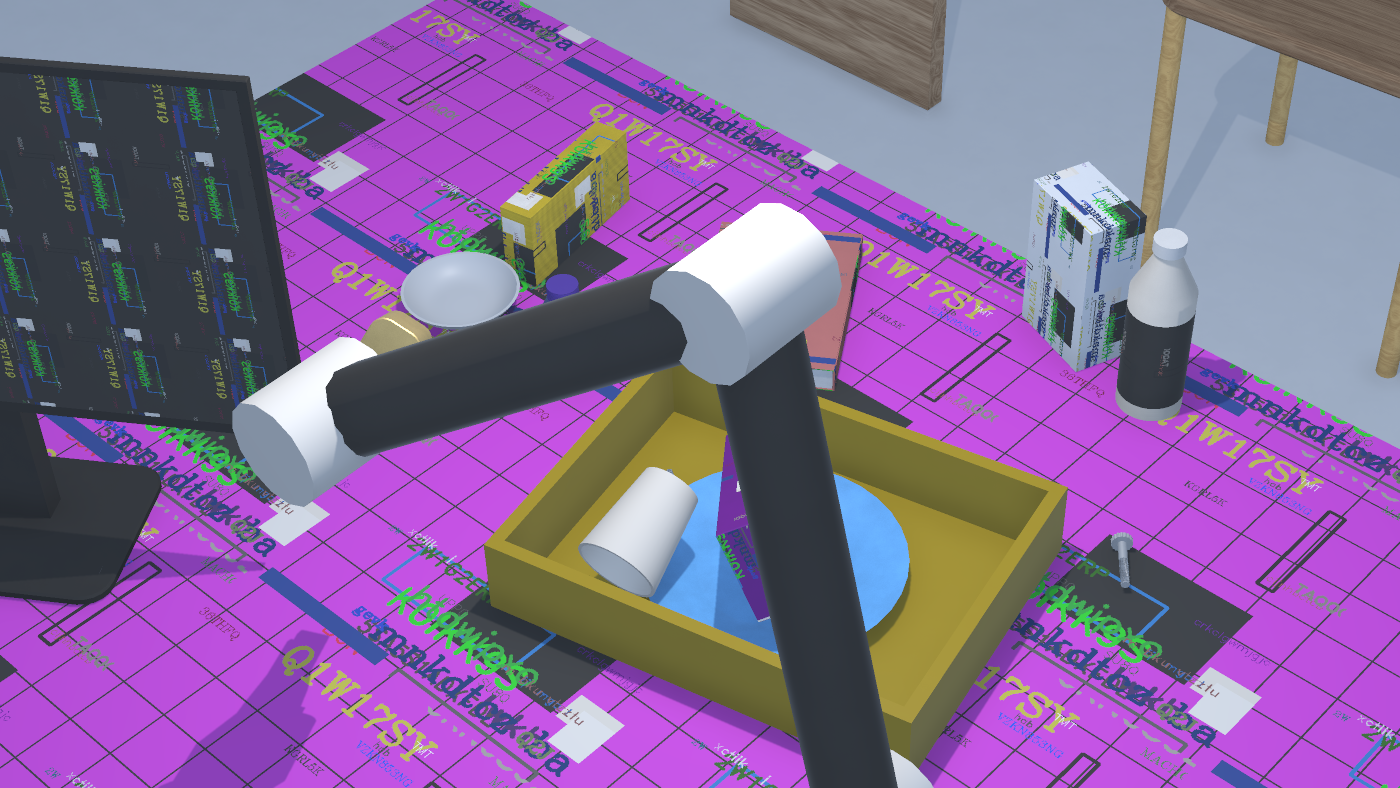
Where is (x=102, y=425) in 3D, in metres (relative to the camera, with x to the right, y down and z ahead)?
(-0.562, 0.030, 2.207)

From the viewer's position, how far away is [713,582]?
6.653ft

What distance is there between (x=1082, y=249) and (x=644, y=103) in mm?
628

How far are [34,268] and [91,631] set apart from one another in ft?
1.080

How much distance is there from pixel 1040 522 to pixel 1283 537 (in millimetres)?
242

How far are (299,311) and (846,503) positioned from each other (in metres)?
0.607

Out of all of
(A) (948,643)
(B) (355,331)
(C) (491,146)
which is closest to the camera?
(A) (948,643)

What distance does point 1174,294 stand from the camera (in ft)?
6.842

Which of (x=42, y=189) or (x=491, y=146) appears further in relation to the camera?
(x=491, y=146)

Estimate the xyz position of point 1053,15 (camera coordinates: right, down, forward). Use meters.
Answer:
(0.580, -0.621, 3.852)

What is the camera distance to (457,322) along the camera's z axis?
7.551 ft

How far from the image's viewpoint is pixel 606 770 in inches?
74.22

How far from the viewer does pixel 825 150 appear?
358.7cm

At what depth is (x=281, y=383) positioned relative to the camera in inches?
62.08

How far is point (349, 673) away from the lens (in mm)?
1969

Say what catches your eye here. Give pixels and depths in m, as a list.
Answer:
- bottle (1157, 331): 2.106 m
- cup (641, 532): 1.959 m

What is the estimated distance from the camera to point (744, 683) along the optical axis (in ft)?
6.230

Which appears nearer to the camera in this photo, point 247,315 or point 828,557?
point 828,557
